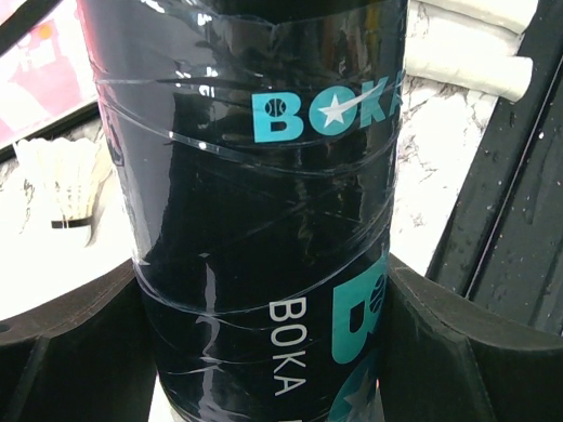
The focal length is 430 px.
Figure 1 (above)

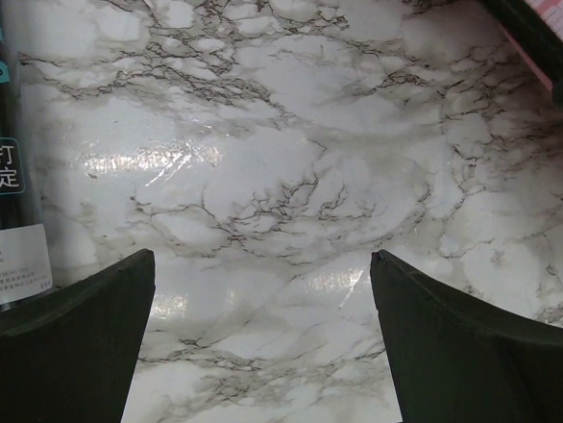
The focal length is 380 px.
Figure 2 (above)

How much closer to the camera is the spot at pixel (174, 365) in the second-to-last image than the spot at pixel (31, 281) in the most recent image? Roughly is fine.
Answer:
13 cm.
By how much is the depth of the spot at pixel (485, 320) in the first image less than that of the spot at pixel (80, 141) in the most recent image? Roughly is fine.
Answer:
20 cm.
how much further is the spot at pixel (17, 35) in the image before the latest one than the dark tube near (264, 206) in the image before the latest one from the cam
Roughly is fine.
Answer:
Roughly 26 cm.
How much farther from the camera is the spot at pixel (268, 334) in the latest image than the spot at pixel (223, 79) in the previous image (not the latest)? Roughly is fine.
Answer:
25 cm.
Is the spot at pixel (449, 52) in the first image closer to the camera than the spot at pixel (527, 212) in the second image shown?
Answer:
Yes.
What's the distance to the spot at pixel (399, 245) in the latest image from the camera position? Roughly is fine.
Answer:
Roughly 33 cm.
